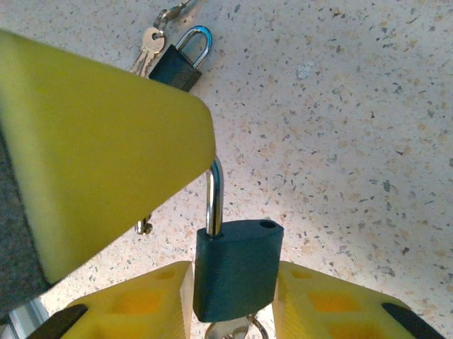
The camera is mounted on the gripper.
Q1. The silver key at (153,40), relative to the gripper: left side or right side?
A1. left

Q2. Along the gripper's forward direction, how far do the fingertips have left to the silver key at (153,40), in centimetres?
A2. 15.4cm

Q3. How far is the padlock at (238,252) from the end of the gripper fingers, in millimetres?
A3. 19mm

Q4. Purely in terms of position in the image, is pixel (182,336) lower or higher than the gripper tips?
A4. lower

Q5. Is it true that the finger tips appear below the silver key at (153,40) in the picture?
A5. yes

